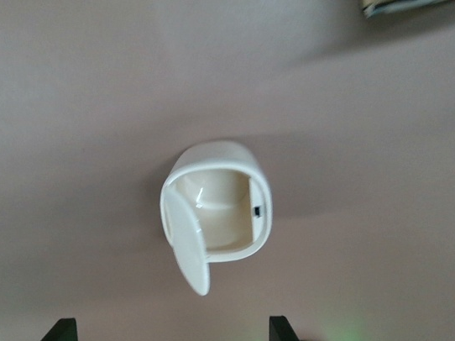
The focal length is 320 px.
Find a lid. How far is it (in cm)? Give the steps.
Pixel: (188, 243)
Edge pixels: (178, 192), (198, 293)
Apparent size = sqrt((198 - 178)**2 + (293 - 192)**2) = 103 px
Actual size ~ 11.6 cm
Distance = focal length * actual size / apparent size = 320 * 11.6 / 103 = 36.0 cm
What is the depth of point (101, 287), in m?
0.627
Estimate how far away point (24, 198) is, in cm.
56.1
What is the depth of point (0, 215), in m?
0.579
